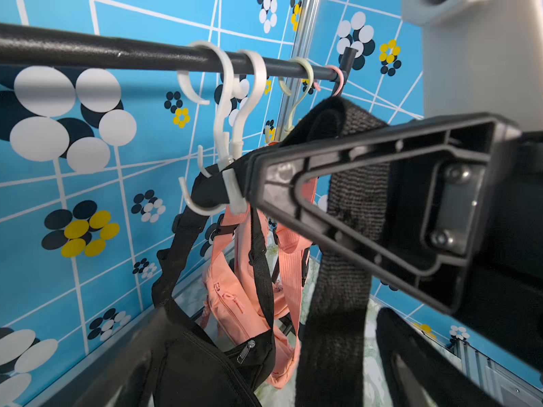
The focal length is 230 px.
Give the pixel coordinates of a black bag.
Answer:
(198, 366)

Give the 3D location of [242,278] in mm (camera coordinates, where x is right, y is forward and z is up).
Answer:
(-60, 477, -144)

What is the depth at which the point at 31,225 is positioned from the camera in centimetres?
32.0

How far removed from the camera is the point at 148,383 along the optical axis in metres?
0.091

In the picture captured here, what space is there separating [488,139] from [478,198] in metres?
0.017

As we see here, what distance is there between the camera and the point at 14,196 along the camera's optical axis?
0.289 m

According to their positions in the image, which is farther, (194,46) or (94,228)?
(94,228)

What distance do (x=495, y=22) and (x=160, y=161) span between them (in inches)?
18.75

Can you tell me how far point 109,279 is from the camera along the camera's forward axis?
0.473 metres

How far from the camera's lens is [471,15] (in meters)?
0.090

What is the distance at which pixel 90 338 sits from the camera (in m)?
0.496

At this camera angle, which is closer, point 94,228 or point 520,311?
point 520,311

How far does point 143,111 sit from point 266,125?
395 millimetres

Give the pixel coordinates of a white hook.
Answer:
(234, 192)

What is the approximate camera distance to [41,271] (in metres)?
0.359

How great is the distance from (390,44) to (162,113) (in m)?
0.546

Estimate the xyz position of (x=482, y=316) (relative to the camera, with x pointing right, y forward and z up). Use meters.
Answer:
(0.070, 0.079, -0.035)

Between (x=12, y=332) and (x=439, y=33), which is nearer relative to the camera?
(x=439, y=33)

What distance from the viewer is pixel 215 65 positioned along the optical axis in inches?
6.66

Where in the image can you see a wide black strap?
(340,298)
